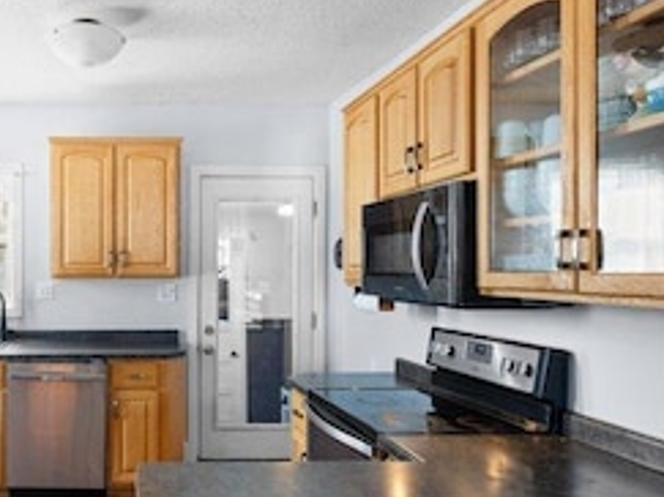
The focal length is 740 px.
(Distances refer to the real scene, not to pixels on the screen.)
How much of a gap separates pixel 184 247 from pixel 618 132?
10.5ft

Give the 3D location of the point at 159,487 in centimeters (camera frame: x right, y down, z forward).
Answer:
(-37, 51, 151)

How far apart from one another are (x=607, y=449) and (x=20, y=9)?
251 centimetres

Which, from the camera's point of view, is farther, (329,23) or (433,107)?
(329,23)

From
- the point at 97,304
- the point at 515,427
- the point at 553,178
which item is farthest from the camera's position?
the point at 97,304

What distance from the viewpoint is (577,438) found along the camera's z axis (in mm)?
2349

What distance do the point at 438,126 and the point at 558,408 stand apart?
3.08 feet

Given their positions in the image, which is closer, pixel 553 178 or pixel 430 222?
pixel 553 178

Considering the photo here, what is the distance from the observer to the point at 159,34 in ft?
10.6

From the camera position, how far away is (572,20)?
1909 mm

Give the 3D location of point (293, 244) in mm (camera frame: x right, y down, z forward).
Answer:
(-287, -20, 4838)

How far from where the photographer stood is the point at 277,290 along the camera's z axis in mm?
4788

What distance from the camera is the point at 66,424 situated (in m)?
3.78

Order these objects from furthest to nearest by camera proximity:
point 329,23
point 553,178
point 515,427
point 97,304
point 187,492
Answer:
point 97,304 > point 329,23 > point 515,427 > point 553,178 > point 187,492

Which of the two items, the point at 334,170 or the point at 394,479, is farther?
the point at 334,170

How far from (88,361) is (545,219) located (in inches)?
104

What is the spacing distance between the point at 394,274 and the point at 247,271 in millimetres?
2008

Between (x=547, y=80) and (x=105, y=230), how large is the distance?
286cm

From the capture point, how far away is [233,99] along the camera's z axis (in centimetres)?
462

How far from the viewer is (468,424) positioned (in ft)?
8.33

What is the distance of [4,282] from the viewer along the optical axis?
168 inches

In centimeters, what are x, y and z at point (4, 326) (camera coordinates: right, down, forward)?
(-201, 48, 417)

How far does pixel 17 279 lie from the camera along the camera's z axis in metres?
4.28
